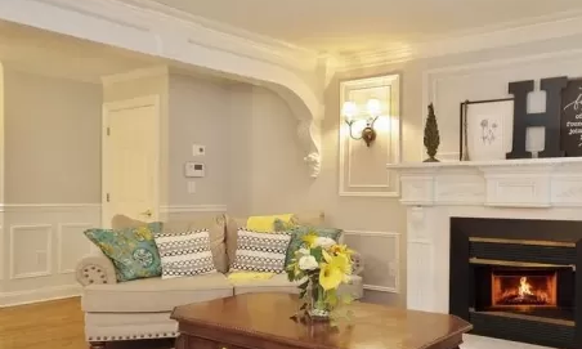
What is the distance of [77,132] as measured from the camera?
626 cm

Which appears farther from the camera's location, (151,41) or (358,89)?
(358,89)

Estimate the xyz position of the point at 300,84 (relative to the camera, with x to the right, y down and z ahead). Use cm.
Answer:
(9, -78, 504)

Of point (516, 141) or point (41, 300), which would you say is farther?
point (41, 300)

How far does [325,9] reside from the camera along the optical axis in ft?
12.8

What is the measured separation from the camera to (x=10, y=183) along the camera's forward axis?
5734 mm

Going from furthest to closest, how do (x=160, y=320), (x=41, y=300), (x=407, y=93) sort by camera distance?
(x=41, y=300) > (x=407, y=93) > (x=160, y=320)

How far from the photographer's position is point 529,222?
3963mm

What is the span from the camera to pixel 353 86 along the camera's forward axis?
509 centimetres

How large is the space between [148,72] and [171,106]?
48 cm

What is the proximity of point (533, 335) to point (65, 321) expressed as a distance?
12.3ft

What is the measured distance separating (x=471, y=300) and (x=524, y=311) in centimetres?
38

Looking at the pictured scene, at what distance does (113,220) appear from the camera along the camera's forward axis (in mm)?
4696

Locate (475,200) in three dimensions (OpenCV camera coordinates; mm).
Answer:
(1364, 190, 4182)

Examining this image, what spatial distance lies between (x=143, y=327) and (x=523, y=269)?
2.71 m

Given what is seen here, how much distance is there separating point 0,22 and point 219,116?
9.30ft

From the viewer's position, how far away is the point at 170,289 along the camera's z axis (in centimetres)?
389

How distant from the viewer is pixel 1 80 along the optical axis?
568 centimetres

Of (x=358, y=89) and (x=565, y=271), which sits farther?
(x=358, y=89)

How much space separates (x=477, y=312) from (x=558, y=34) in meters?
2.09

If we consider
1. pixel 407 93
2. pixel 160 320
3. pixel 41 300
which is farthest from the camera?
pixel 41 300

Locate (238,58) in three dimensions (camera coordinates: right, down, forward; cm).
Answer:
(-40, -90, 456)

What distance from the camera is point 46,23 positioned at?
343 cm
